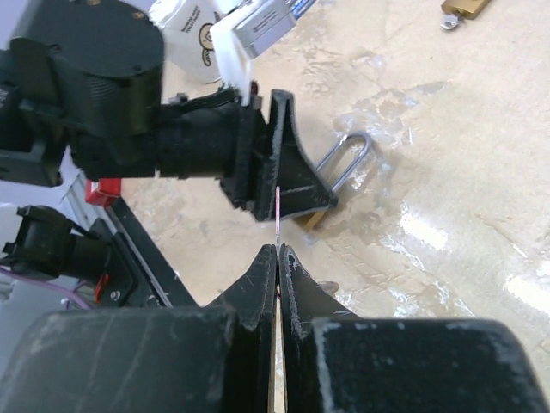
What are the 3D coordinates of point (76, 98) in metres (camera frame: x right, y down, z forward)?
(-0.109, -0.060, 0.177)

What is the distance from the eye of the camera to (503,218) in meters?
0.25

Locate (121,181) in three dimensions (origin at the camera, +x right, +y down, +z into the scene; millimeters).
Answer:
(-293, -54, 615)

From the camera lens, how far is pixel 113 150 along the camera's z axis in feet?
0.72

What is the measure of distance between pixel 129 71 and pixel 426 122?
0.26 meters

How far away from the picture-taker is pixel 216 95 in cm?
25.3

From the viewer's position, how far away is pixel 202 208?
0.46 metres

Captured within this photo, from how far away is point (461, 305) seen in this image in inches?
9.70

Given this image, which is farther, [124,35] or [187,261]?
[187,261]

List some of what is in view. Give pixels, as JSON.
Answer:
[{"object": "key", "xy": [278, 211]}]

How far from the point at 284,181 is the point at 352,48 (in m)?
0.23

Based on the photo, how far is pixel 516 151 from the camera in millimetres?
261

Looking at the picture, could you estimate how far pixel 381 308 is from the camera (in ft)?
0.91

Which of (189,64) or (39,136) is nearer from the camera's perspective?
(39,136)

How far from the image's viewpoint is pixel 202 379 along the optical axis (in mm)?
30

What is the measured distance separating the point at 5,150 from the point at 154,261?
0.30 meters

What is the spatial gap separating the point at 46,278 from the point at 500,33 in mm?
592

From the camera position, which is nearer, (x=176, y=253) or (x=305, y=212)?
(x=305, y=212)
